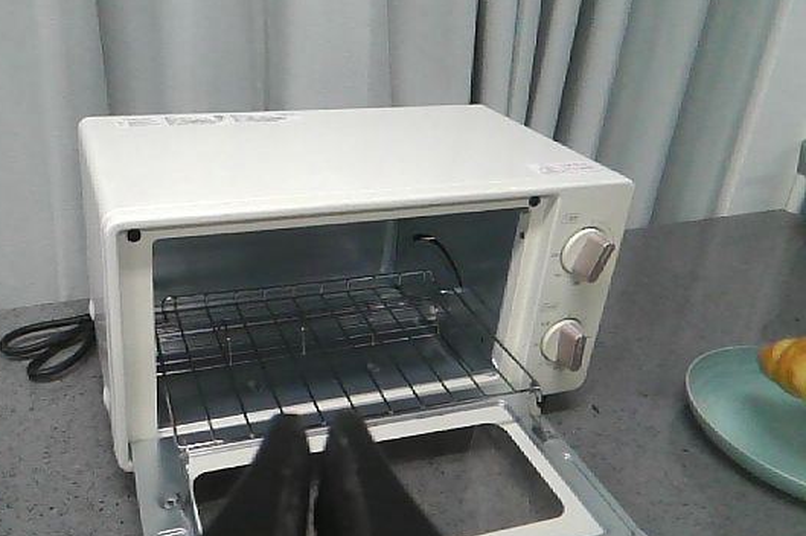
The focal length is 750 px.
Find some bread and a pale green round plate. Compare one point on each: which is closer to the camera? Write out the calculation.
Bread: pixel (780, 357), depth ≈ 53.6 cm
Pale green round plate: pixel (753, 421), depth ≈ 61.3 cm
Compare the depths: 53.6 < 61.3
Closer: bread
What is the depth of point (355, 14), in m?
0.700
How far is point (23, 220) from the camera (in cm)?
69.3
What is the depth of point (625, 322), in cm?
75.8
